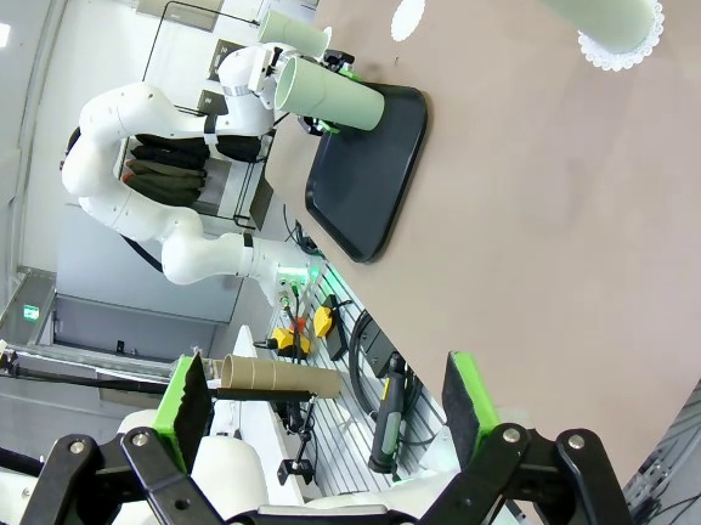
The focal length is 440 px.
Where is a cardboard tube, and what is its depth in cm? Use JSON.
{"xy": [310, 90], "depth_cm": 60.8}
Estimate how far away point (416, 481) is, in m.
0.531
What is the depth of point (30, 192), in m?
4.129
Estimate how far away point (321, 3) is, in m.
1.092
